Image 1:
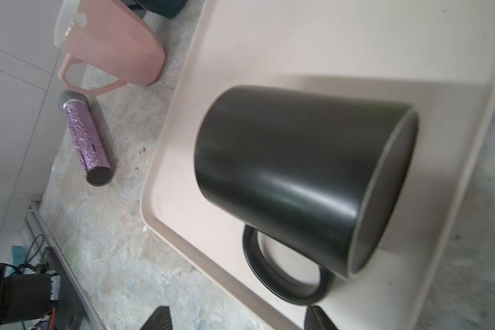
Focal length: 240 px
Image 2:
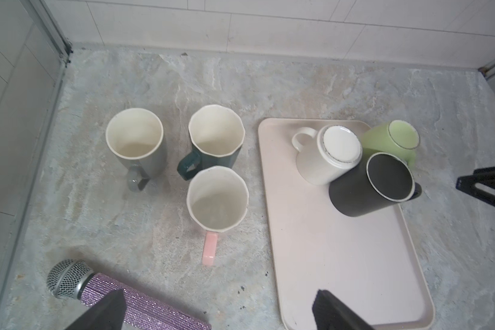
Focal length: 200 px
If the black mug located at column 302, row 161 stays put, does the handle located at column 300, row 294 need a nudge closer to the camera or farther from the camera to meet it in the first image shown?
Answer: Closer
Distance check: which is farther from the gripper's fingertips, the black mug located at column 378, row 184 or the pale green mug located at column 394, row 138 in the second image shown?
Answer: The pale green mug
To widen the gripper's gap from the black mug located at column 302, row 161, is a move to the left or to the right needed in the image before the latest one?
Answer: Left
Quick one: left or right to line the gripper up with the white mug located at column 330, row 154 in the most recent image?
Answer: Right
